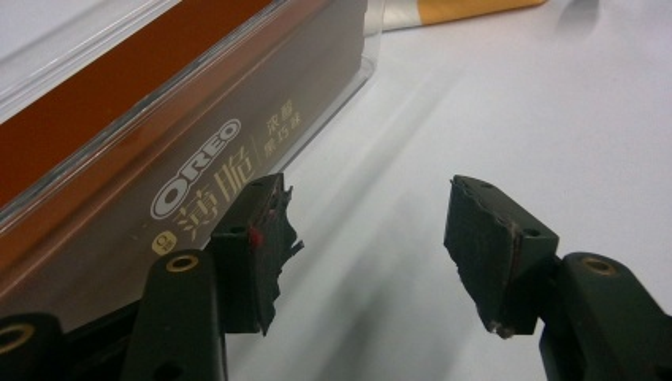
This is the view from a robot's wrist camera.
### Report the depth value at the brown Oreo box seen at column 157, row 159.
Looks like 10 cm.

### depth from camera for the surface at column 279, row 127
15 cm, roughly.

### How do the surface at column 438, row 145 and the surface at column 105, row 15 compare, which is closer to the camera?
Pretty sure it's the surface at column 438, row 145.

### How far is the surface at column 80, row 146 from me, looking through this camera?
10 cm from the camera.

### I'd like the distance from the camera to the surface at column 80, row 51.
Around 21 cm.

